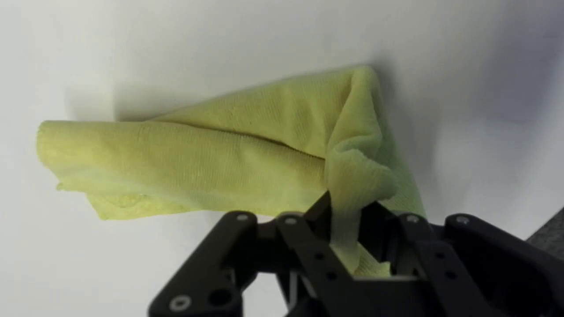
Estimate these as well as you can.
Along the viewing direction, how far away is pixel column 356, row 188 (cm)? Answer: 14.3
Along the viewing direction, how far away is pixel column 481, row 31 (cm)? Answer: 18.8
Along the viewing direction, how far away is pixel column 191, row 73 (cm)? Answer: 21.3
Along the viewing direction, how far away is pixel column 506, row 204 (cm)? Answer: 25.1
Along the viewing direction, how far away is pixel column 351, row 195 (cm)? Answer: 14.4
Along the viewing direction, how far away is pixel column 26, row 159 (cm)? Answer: 26.1
